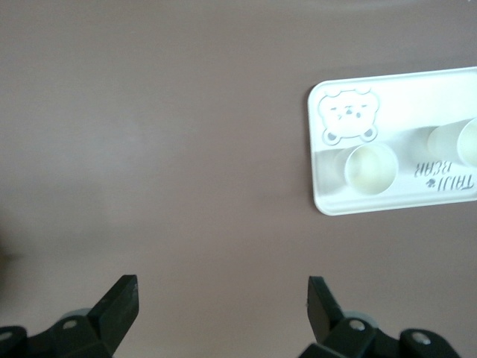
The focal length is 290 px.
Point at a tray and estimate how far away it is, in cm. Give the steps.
Position in the image: (393, 111)
Edge pixels: (389, 75), (402, 207)
Span in the image = sqrt((402 - 389)^2 + (207 - 75)^2) = 133 px
True span: about 22.4 cm
Distance from the camera = focal length * true span / span in the image = 290 * 22.4 / 133 = 48.8 cm
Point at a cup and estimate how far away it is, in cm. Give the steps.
Position in the image: (368, 167)
Edge pixels: (361, 144), (374, 193)
Span in the image = sqrt((374 - 361)^2 + (193 - 144)^2) = 51 px
True span: about 8.6 cm
Distance from the camera = focal length * true span / span in the image = 290 * 8.6 / 51 = 48.9 cm
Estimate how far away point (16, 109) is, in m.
0.47
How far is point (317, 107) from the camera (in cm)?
47.5
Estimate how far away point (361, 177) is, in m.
0.49
